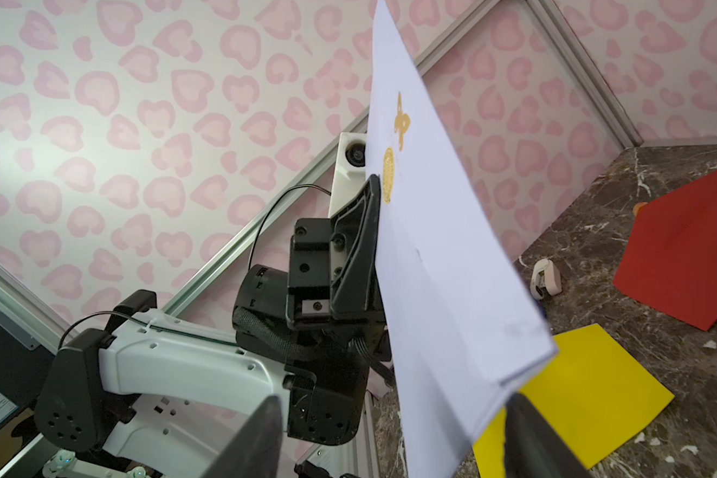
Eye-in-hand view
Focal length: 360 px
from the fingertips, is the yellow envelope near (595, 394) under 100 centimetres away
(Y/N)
Y
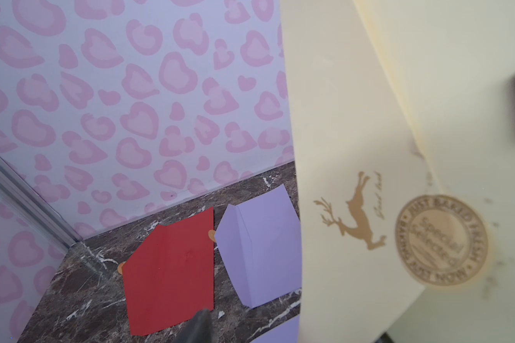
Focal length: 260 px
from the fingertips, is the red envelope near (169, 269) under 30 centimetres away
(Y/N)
N
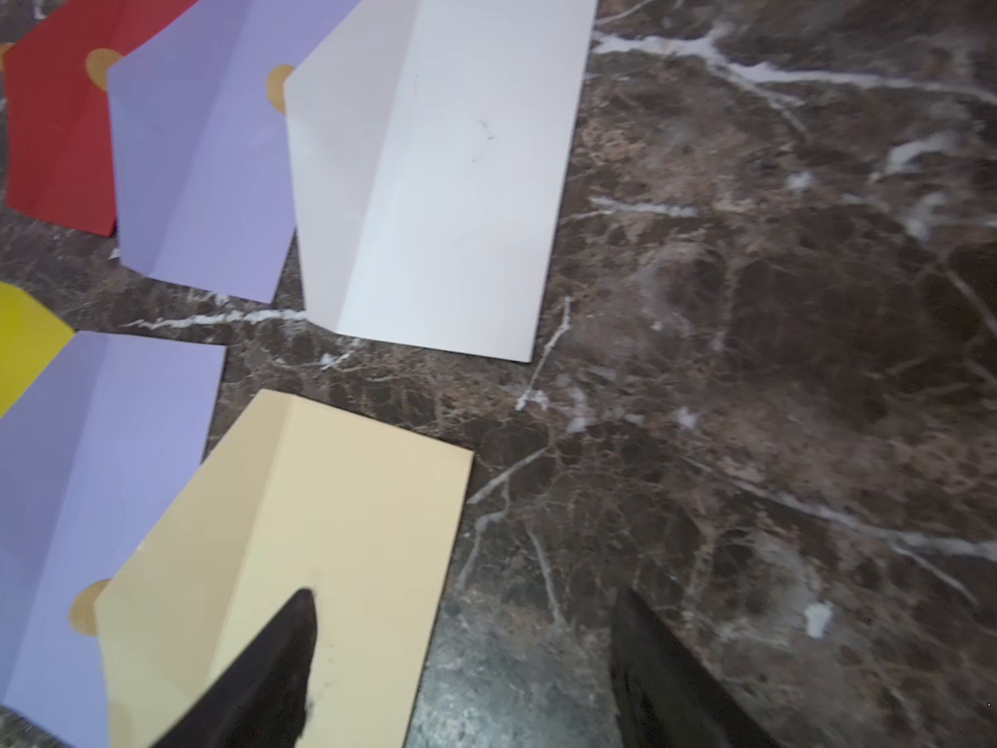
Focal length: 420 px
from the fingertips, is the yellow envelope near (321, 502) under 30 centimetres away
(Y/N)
Y
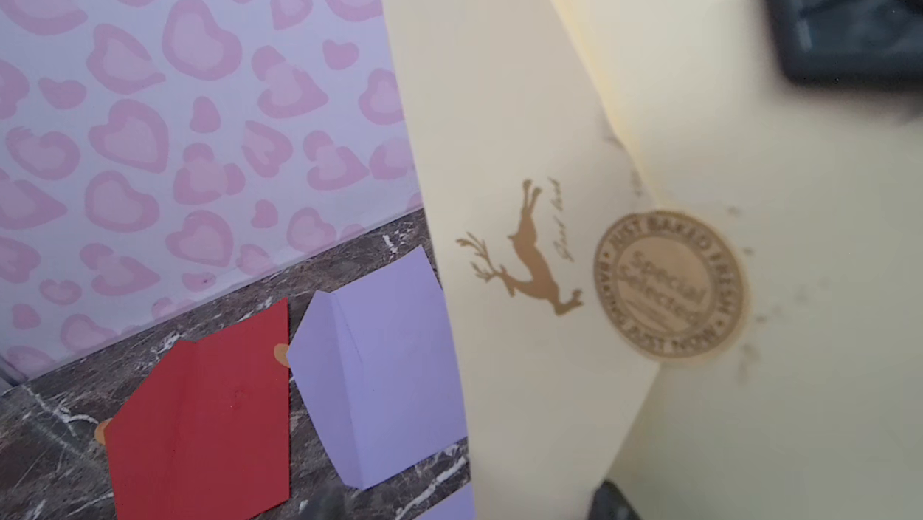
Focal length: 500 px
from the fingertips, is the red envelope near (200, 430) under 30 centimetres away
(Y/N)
N
